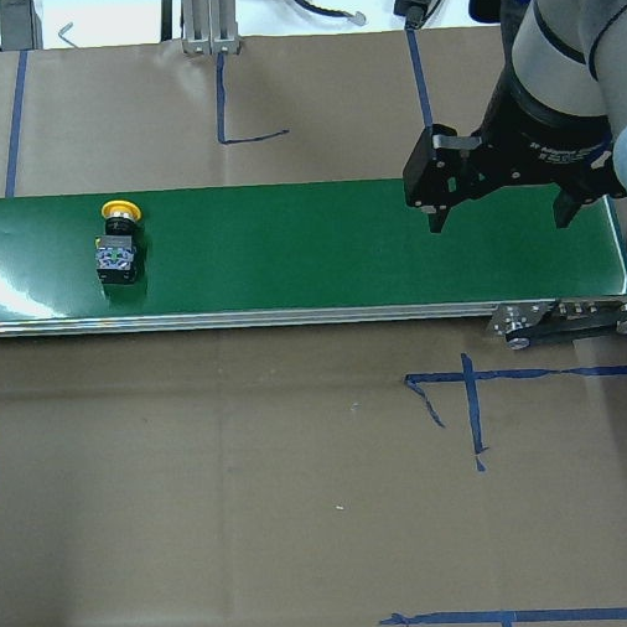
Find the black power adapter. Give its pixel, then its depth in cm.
(21, 25), 120.9 cm
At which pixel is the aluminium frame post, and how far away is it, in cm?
(210, 29), 103.8 cm
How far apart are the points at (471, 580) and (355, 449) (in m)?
0.162
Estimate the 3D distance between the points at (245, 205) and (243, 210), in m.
0.006
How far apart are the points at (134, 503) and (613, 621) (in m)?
0.447
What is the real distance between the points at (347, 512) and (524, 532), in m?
0.164
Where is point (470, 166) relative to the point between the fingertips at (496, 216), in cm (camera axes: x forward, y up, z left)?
-7.2, 1.7, 4.1
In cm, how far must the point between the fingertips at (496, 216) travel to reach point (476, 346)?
26.8
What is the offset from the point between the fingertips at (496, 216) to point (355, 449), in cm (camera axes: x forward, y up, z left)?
20.4, -18.5, 7.0
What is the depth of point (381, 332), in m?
0.902
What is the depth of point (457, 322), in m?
0.894
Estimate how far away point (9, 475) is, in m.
0.858
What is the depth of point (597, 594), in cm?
77.9
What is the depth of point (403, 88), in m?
1.031
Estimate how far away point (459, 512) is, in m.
0.818
